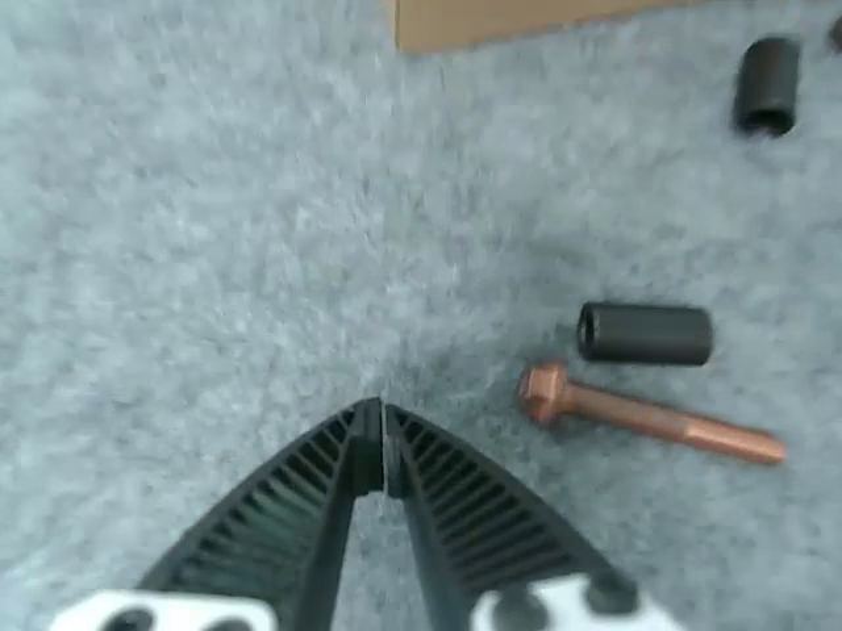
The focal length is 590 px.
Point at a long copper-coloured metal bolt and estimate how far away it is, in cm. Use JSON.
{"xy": [547, 393], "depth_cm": 15.9}
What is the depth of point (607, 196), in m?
0.201
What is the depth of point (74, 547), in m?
0.154
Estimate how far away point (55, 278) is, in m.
0.181
